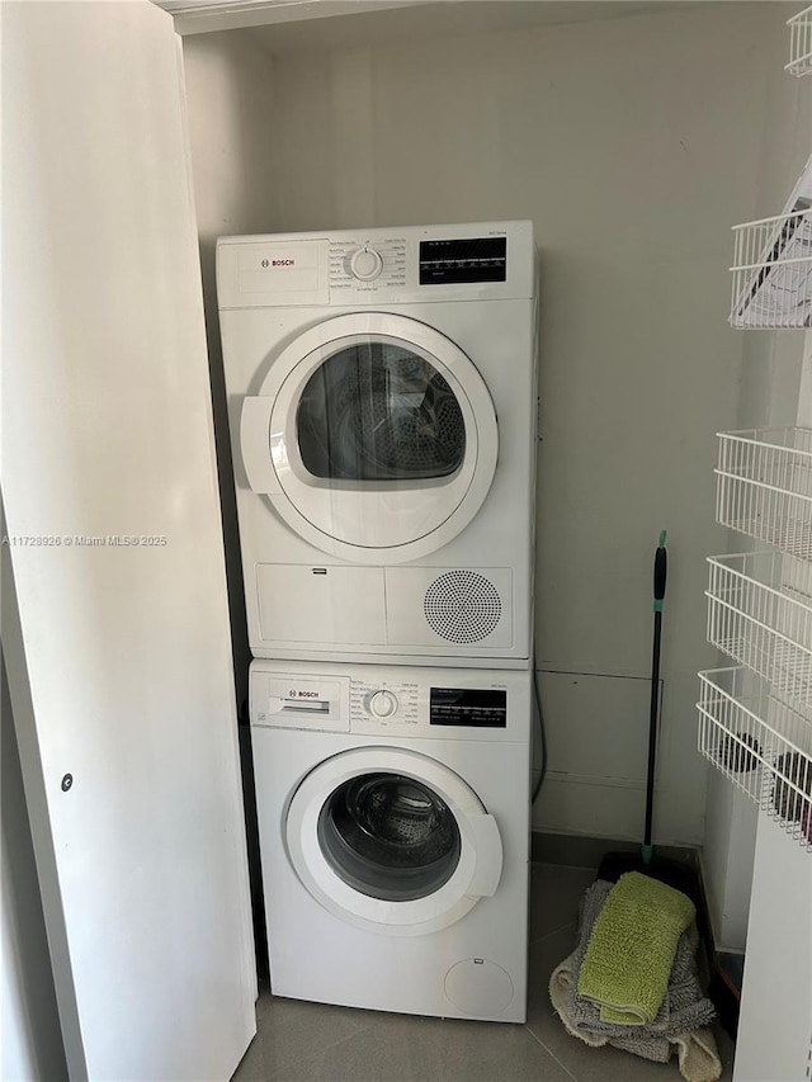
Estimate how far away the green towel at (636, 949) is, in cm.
188.0
